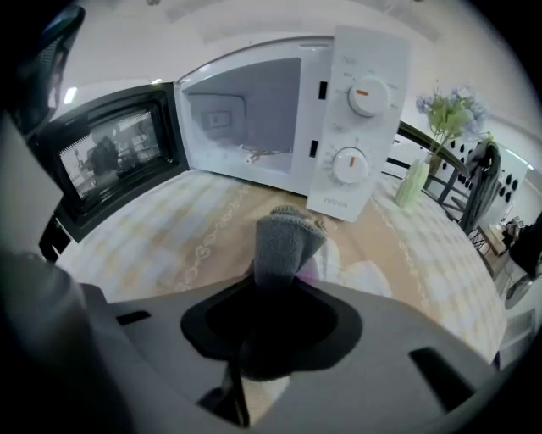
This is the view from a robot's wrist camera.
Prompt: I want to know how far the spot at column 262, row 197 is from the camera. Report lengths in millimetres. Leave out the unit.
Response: 242

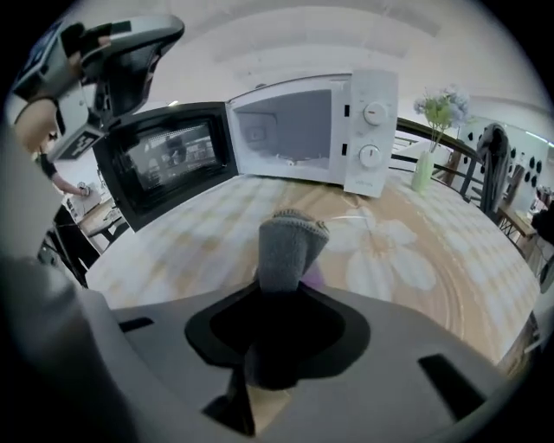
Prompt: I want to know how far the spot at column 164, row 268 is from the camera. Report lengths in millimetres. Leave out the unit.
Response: 149

